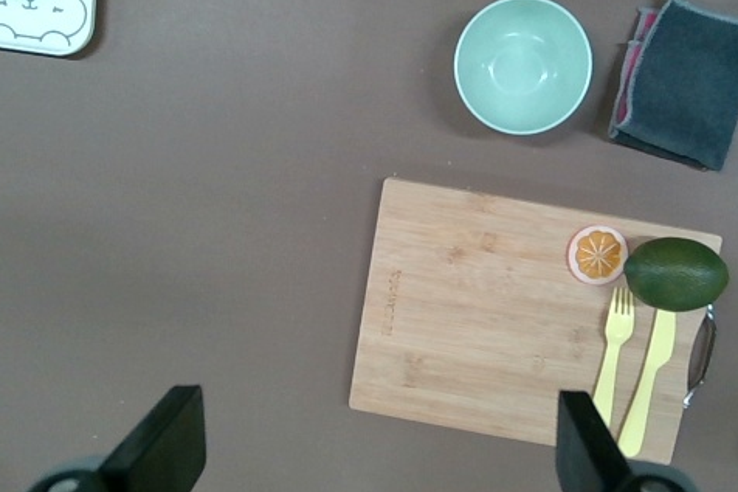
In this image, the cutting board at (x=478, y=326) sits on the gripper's right.
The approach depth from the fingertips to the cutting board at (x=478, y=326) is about 16.2 in.
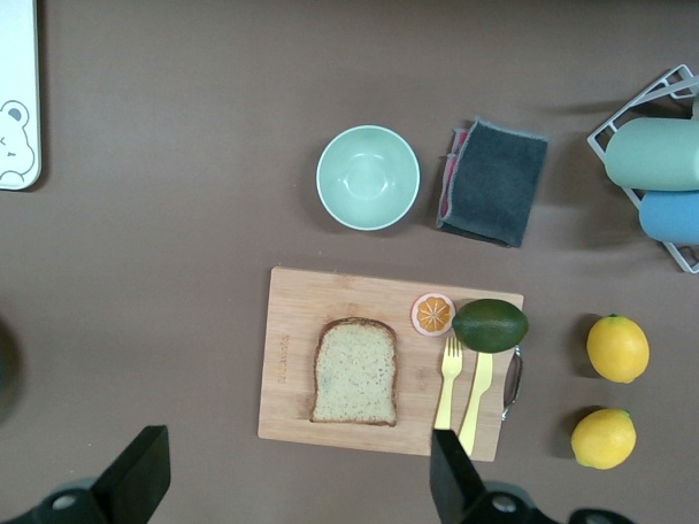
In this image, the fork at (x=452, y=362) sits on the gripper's right.
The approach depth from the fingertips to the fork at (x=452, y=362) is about 15.9 in.
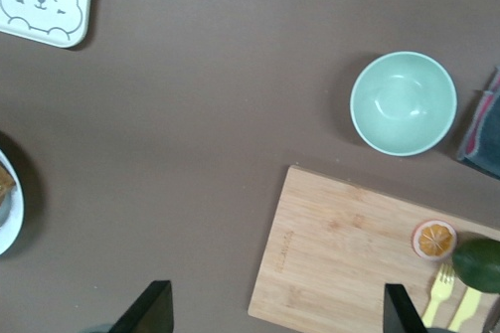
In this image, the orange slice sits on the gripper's right.
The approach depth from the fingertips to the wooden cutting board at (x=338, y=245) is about 13.9 in.
